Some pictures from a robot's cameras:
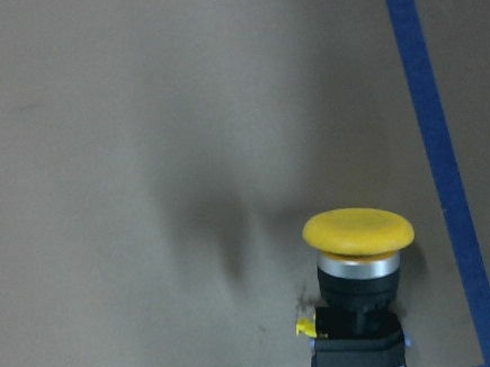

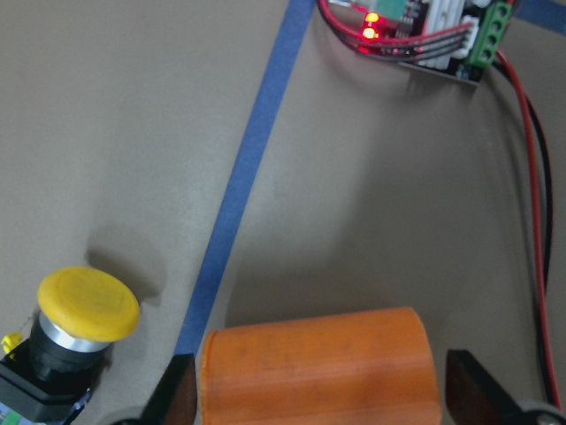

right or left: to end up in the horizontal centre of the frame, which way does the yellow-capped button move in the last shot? right
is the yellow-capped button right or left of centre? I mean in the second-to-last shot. right
